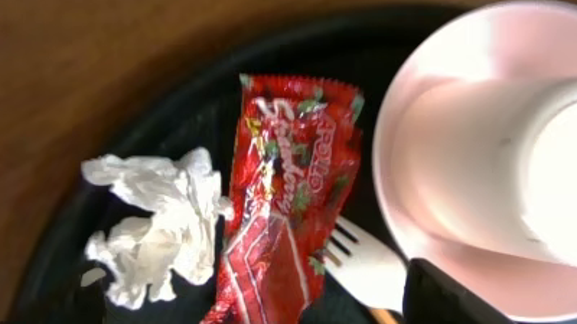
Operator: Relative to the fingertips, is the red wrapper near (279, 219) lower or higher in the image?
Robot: higher
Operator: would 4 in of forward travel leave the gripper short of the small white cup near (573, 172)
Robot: no
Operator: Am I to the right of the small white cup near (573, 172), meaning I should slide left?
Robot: no
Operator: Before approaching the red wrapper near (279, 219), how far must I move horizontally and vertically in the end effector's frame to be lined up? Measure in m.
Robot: right: 0.010 m / down: 0.065 m
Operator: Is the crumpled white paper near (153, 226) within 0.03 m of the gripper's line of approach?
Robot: no
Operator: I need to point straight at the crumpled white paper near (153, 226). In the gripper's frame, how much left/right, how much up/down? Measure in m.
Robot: left: 0.045 m / down: 0.060 m
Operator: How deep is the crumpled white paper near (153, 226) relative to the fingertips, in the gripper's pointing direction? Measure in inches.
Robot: about 3.7 in
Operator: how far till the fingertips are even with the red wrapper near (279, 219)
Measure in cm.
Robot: about 10.5 cm
